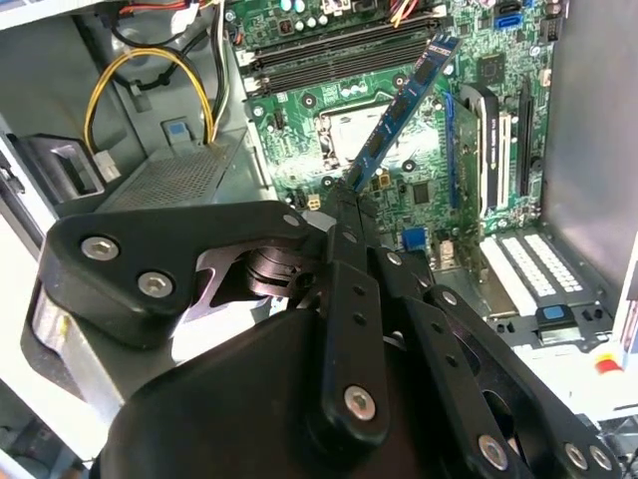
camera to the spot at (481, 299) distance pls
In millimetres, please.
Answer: Maybe 324mm.
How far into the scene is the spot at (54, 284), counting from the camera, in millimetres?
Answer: Roughly 71mm from the viewpoint.
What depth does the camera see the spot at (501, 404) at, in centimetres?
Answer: Estimated at 9.4cm.
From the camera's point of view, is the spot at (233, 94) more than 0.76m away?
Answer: no
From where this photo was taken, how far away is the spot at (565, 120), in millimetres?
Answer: Looks like 310mm.
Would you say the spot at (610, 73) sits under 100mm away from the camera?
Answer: no
